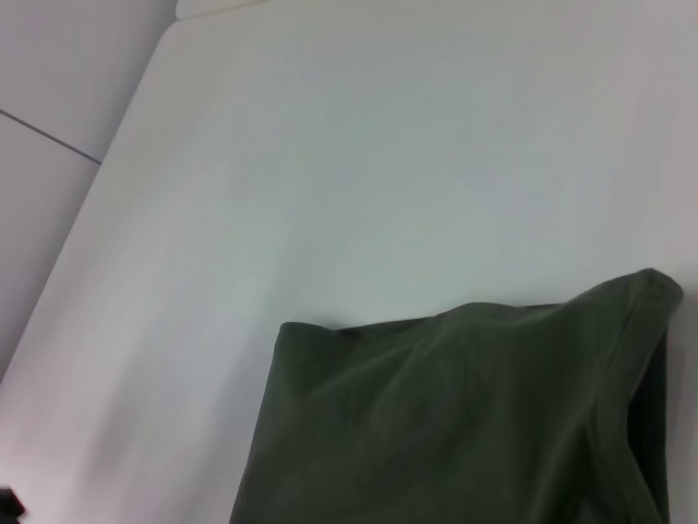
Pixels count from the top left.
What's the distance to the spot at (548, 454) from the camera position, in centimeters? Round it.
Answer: About 30 centimeters
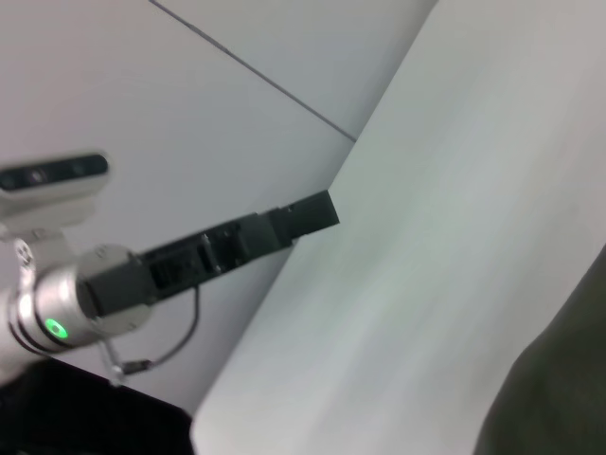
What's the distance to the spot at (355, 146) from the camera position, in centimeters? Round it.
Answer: About 69 centimeters
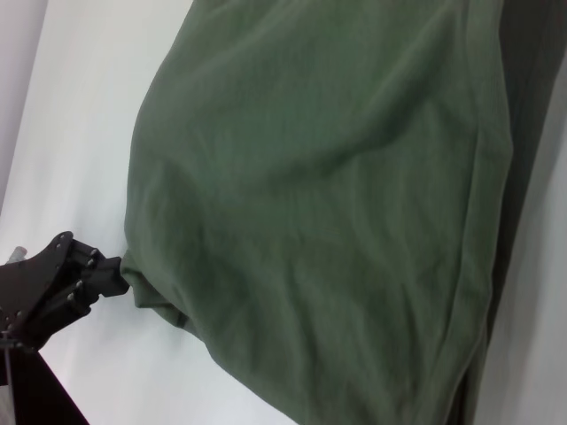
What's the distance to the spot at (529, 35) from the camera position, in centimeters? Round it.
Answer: About 22 centimeters
